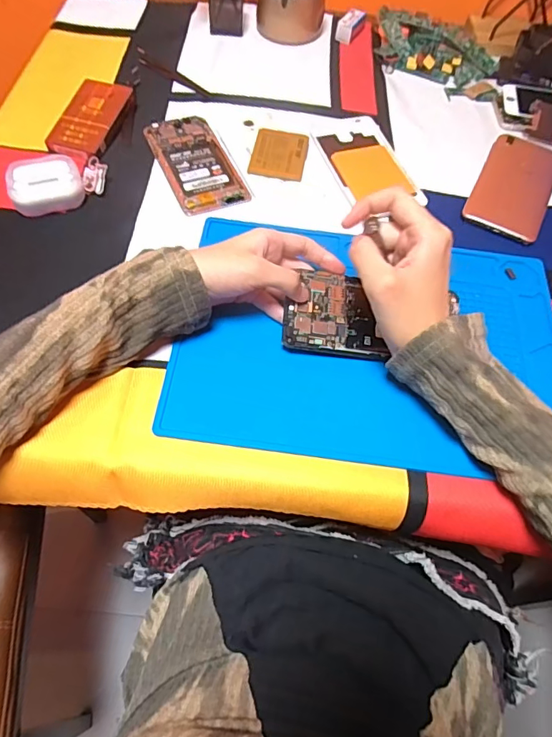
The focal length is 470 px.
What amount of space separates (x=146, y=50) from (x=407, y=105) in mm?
327

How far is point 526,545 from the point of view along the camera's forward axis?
1.101 feet

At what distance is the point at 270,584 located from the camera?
0.349m

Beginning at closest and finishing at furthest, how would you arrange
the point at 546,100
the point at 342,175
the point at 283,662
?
the point at 283,662, the point at 342,175, the point at 546,100

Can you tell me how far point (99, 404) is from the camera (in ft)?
1.145

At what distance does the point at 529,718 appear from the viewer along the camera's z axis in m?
0.894

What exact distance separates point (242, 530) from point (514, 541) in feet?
0.721

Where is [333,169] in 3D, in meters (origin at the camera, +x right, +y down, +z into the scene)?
(0.059, -0.206, 0.505)

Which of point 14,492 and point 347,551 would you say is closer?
point 14,492

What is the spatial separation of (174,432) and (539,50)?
0.628m

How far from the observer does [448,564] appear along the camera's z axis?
1.451 ft

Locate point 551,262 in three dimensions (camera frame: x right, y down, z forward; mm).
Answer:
(260, -99, 457)

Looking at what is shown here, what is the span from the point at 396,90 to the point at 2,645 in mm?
820

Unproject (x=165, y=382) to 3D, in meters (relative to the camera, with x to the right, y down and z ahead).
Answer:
(-0.086, 0.011, 0.358)

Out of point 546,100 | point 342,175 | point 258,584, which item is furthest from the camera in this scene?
point 546,100

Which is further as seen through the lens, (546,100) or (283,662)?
(546,100)

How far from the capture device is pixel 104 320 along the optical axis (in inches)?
12.73

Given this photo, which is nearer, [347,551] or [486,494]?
[486,494]

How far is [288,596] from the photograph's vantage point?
13.50 inches

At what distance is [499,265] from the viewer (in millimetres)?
453

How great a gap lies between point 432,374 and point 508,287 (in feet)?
0.575

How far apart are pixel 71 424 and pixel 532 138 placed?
1.911 ft

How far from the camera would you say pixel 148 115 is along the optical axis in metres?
0.540
